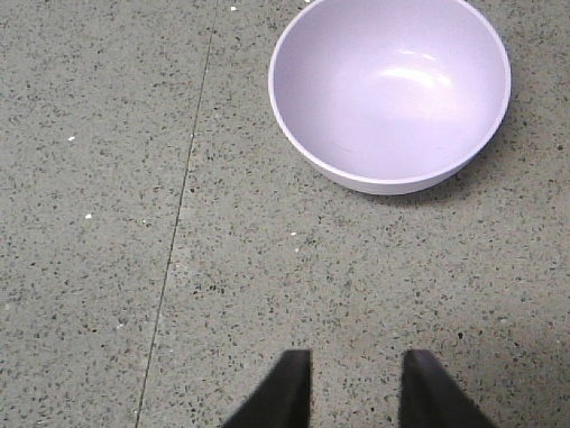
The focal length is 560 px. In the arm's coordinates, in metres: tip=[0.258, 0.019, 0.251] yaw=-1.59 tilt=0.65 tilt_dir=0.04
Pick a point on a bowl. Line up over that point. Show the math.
Bowl: pixel (389, 90)
Going straight down, the gripper lands at: (367, 404)
Error right in the image: about 0.012 m
Error up in the image: about 0.196 m
Image right, in the arm's axes = (cos(yaw), sin(yaw)) = (cos(-1.59), sin(-1.59)) = (-0.019, -1.000)
Image up, in the arm's axes = (-sin(yaw), cos(yaw)) = (1.000, -0.019)
Move = error right * image right + error up * image up = 0.012 * (-0.019, -1.000) + 0.196 * (1.000, -0.019) = (0.196, -0.016) m
Goal = tip + move = (0.258, 0.019) + (0.196, -0.016) = (0.454, 0.003) m
Distance to move = sqrt(0.196^2 + (-0.016)^2) = 0.197 m
Lined up before moving (within 0.02 m)? 0.197 >= 0.02, so no
